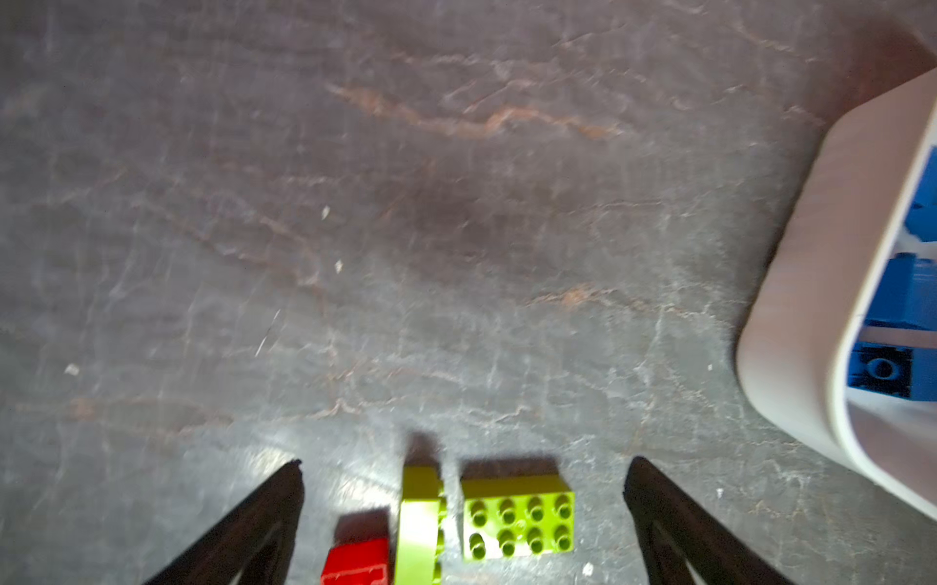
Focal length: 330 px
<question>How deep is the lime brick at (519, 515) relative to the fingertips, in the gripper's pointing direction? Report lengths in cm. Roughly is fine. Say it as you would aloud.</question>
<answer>five centimetres</answer>
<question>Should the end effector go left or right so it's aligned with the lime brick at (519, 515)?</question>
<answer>right</answer>
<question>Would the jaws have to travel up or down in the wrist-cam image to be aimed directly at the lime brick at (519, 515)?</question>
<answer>down</answer>
